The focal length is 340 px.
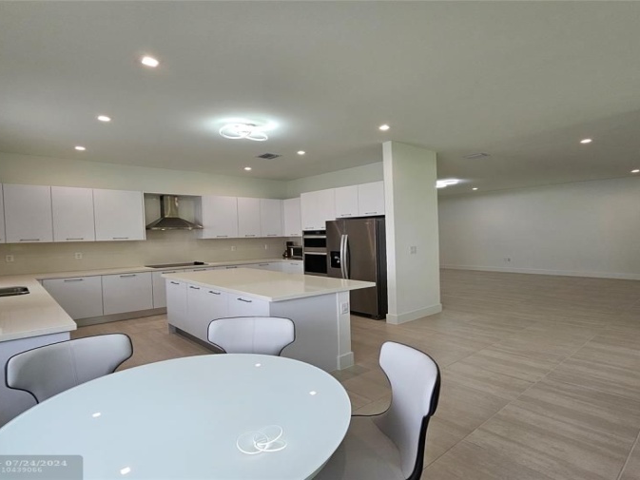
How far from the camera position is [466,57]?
7.94 feet

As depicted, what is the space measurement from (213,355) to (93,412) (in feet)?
2.02

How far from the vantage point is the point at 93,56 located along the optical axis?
228cm

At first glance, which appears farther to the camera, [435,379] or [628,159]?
[628,159]

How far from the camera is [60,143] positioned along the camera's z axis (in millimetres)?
4343

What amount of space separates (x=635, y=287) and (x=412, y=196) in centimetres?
595

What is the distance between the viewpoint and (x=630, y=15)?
1.97 metres

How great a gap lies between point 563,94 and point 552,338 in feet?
8.93

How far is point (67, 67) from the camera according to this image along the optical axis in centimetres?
242

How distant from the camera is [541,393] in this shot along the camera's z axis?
2705 millimetres

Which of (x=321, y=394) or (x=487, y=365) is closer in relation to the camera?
(x=321, y=394)

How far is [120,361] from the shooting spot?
1866mm

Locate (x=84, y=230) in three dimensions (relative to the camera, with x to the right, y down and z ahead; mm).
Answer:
(-3556, -143, 5184)

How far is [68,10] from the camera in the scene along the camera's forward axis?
1819mm

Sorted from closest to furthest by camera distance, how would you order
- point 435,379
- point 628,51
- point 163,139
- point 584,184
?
point 435,379 → point 628,51 → point 163,139 → point 584,184

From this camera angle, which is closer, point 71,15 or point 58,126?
point 71,15

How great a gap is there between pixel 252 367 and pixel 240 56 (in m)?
2.00

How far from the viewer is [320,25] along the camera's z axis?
2002mm

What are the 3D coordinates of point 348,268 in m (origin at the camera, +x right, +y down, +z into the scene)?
(0.46, 0.45, 5.46)

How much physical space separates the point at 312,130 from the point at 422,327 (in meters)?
2.92

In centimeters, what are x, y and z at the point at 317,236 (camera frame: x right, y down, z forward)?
(-5, -7, 632)

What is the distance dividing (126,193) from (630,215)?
10.9 m

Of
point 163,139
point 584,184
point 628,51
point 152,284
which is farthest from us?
point 584,184
